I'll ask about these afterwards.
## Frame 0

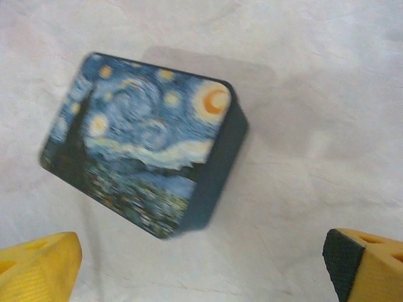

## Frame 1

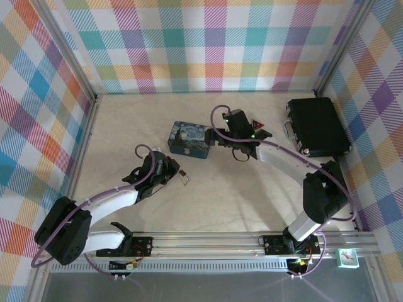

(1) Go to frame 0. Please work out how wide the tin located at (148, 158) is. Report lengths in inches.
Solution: 5.1 in.
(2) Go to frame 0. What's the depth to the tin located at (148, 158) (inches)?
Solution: 7.8 in.
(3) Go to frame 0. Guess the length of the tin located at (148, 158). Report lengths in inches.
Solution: 7.3 in.
